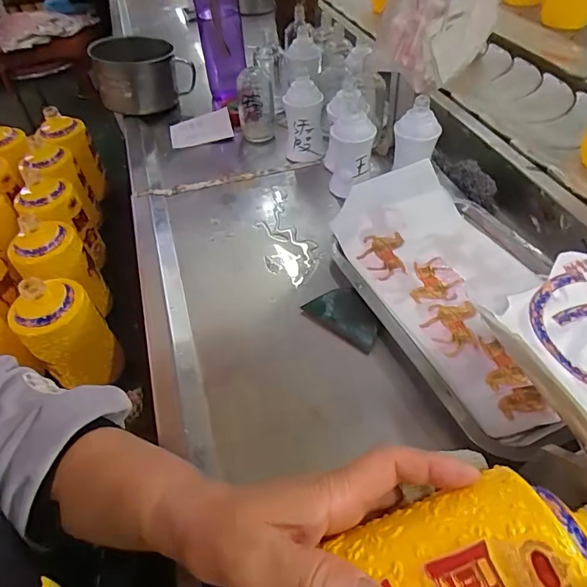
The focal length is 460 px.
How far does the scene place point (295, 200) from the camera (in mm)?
604

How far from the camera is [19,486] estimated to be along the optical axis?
27.1cm

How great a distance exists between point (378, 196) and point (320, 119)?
0.492 ft

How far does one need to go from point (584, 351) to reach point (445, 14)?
35.5 centimetres

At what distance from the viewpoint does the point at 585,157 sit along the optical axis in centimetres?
56.4

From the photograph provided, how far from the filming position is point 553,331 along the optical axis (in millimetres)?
365

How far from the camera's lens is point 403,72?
0.52m

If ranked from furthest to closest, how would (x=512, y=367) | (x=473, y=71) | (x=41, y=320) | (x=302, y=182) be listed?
(x=473, y=71)
(x=302, y=182)
(x=41, y=320)
(x=512, y=367)

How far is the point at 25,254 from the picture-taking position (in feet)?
1.96

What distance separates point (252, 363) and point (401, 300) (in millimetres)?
168

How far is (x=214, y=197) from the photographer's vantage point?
24.58 inches

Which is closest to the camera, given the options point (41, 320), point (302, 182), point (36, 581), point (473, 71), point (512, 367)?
point (36, 581)

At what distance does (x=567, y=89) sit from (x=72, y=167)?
0.81 m

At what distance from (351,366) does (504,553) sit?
252 millimetres

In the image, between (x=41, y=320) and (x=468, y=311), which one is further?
(x=41, y=320)

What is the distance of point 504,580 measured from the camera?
0.602 feet

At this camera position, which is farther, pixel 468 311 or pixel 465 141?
pixel 465 141

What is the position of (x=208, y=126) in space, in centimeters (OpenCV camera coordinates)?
(-13.4, -26.3, 71.8)

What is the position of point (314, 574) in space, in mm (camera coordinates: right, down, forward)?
(9, 115, 187)

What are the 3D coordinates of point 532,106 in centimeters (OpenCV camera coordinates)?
(37.1, -29.0, 70.6)

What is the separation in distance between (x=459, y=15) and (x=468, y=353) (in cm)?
35.2

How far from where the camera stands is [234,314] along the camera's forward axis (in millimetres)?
497

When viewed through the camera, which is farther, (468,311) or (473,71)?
(473,71)
